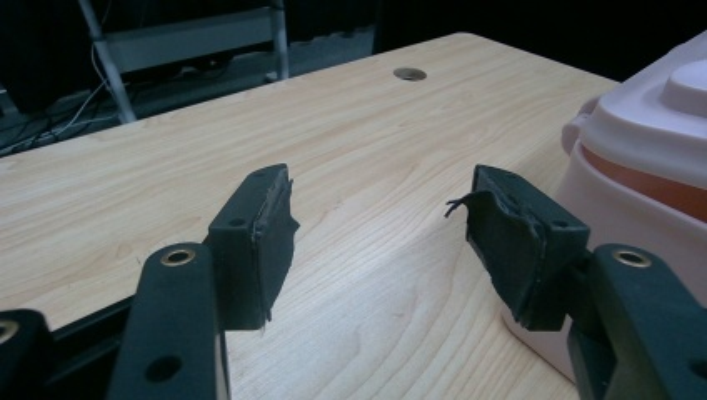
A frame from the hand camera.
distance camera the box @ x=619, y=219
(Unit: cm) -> 14.5
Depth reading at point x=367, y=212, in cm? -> 30.6
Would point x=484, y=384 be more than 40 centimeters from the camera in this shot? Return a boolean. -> false
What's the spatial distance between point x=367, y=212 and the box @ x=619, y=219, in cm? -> 18.7
